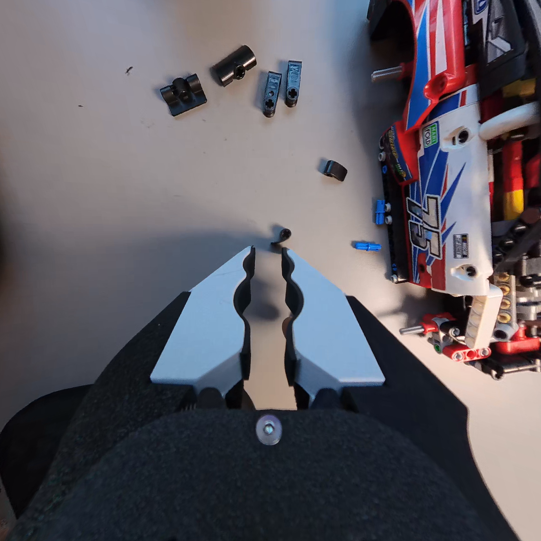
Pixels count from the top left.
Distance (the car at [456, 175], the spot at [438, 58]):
2.0 inches.
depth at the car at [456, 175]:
4.3 inches.
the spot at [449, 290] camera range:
4.8 inches.
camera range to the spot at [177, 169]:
5.9 inches.
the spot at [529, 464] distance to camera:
7.1 inches.
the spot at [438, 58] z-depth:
4.0 inches.
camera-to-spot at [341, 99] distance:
5.6 inches.
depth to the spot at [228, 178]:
5.9 inches.
